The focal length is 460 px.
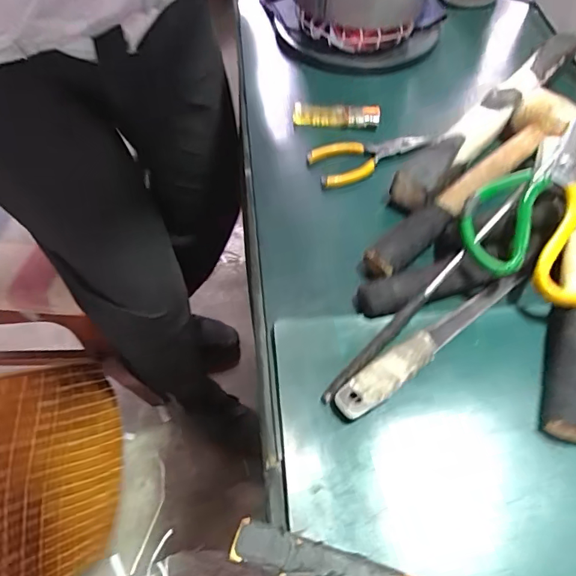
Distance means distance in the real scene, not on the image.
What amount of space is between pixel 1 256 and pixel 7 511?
1.200 ft

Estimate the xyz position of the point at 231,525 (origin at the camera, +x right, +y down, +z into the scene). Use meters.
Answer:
(-0.113, 0.477, 0.913)

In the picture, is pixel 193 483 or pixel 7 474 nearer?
pixel 7 474

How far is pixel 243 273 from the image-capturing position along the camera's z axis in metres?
1.27

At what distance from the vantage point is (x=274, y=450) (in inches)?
11.21

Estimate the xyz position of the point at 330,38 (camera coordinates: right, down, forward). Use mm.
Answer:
(48, -281, 513)

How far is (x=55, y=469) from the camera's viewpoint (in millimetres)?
721

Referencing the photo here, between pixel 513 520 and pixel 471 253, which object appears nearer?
pixel 471 253

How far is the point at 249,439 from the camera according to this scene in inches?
39.95

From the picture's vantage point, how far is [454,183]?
0.37 metres

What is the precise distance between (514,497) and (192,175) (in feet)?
1.86

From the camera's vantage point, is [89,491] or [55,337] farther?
[55,337]

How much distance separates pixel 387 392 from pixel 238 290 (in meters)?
0.97

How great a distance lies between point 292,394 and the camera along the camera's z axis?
297 millimetres

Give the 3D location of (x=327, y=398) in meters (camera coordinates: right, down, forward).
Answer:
(0.025, 0.070, 0.289)

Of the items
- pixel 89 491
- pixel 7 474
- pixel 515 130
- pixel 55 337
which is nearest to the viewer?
pixel 515 130

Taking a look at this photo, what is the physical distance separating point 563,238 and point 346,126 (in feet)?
0.75

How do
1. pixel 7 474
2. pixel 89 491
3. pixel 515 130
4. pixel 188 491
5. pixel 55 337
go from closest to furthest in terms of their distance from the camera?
pixel 515 130
pixel 7 474
pixel 89 491
pixel 188 491
pixel 55 337

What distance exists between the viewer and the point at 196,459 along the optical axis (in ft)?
3.26

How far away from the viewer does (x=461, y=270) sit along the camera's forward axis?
1.093 ft

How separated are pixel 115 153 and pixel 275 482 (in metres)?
0.42

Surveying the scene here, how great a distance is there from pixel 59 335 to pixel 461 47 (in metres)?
1.10

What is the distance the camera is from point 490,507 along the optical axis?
47.0 centimetres
